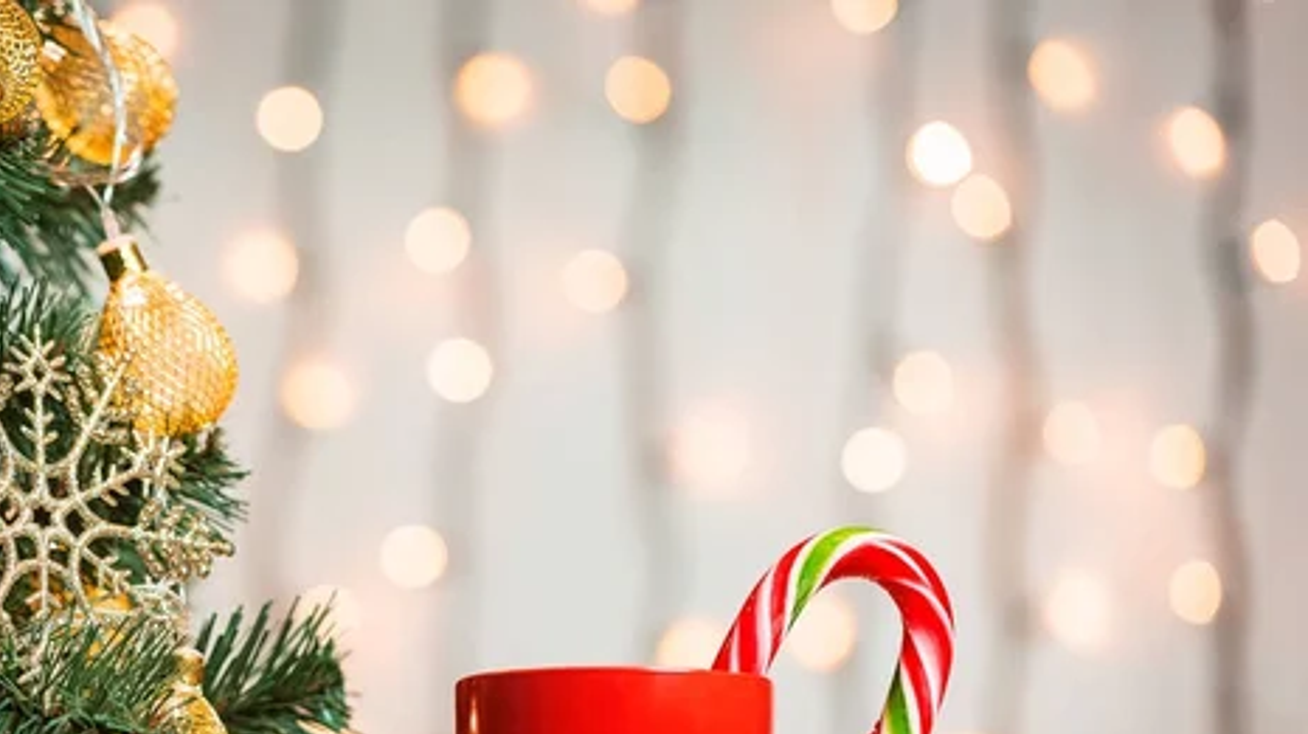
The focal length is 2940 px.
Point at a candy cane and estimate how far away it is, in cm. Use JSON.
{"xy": [912, 608], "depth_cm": 80.8}
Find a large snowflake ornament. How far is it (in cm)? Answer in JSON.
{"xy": [23, 499], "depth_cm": 88.9}
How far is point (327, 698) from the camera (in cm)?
99.3
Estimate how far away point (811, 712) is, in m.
1.313
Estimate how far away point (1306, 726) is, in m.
1.314
